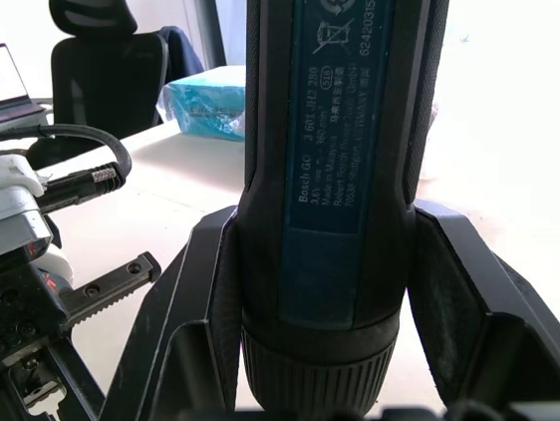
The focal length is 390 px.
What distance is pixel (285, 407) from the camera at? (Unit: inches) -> About 3.5 in.
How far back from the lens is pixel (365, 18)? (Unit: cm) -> About 5.9 cm.
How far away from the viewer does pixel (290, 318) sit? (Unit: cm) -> About 7.9 cm.
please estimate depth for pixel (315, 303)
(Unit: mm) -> About 77 mm.
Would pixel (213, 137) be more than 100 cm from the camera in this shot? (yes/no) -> No.
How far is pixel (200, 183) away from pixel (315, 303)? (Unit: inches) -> About 17.1 in.
